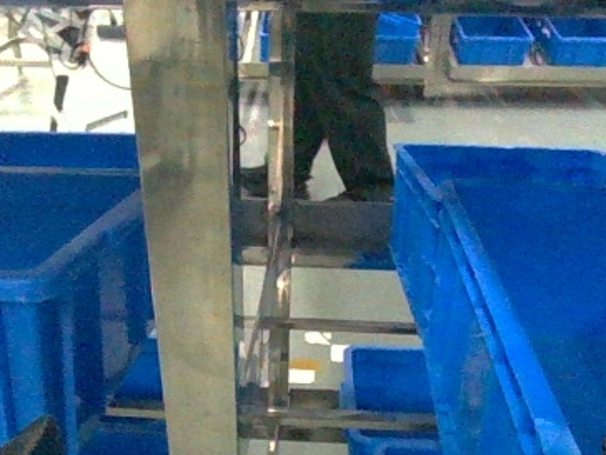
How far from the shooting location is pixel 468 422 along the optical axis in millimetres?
429

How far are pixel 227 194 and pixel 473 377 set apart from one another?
22.3 cm

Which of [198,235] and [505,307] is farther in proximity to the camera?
[505,307]

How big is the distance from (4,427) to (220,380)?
0.210 meters

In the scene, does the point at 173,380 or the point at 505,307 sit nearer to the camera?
the point at 173,380

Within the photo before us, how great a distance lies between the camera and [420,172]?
2.651 feet

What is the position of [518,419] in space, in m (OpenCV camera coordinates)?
(0.099, 0.089, 0.308)

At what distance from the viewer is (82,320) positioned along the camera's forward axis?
1.588 feet

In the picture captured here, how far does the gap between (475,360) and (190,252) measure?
0.217m

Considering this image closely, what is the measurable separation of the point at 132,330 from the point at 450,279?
29.8cm

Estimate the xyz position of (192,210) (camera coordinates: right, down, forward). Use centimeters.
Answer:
(-4.7, -0.7, 28.5)

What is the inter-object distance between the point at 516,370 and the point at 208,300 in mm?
157

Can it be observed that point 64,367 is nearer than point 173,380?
No

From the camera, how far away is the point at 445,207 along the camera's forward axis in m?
0.588

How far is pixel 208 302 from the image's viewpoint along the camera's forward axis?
30.4cm

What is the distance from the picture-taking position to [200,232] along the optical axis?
289 mm

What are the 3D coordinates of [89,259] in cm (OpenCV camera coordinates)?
(-15.3, 2.3, 47.6)

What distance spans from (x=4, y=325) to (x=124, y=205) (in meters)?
0.192

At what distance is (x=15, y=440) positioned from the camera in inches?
3.44

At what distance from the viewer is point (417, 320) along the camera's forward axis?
0.669 metres

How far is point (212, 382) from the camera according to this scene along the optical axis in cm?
32.5
